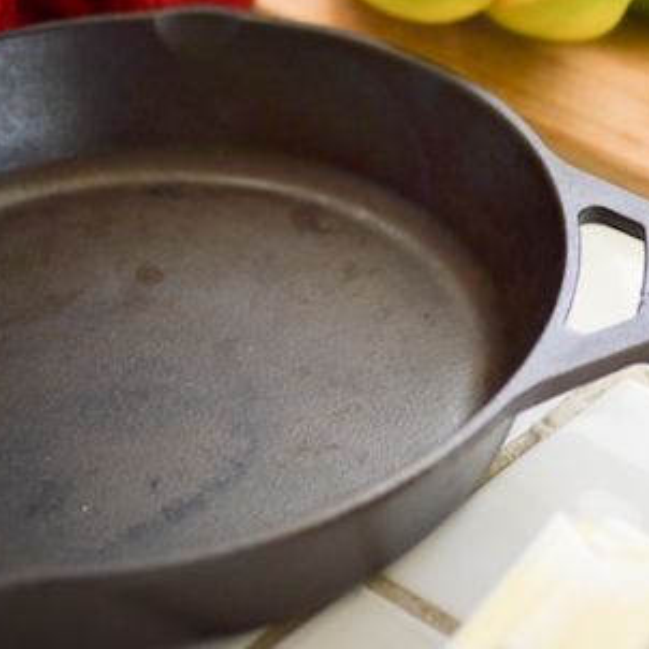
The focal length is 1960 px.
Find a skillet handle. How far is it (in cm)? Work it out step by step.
Location: (617, 338)
Edge pixels: (557, 394), (639, 196)
Span in the image = sqrt((639 - 557)^2 + (394 - 196)^2) = 214 px
Actual span: about 5.2 cm
Distance = focal length * actual span / span in the image = 1960 * 5.2 / 214 = 47.6 cm
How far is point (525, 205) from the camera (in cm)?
56.9
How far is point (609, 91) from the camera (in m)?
0.651
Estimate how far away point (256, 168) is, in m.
0.634
